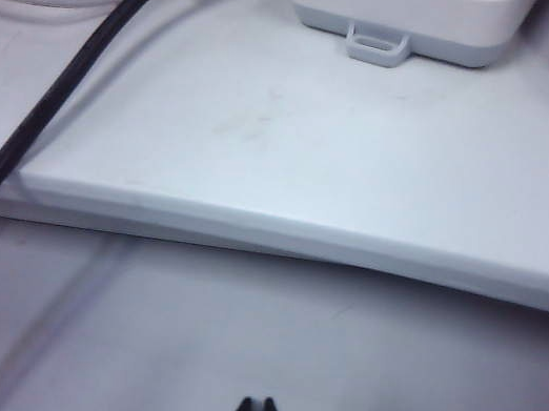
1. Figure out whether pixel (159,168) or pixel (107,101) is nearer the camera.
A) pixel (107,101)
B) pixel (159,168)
B
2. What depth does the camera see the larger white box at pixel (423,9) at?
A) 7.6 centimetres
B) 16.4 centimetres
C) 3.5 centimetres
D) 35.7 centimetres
B
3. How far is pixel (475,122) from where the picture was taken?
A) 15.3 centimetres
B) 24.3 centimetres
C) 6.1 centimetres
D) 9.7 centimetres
A
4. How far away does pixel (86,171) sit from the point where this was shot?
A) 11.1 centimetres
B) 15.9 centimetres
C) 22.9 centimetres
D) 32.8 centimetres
B
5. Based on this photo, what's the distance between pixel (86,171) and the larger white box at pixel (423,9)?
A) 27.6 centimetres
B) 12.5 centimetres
B
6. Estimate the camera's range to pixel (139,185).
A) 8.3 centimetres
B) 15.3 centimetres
B
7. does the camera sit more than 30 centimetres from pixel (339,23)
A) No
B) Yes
A
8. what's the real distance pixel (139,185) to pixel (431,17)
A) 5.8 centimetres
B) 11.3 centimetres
B
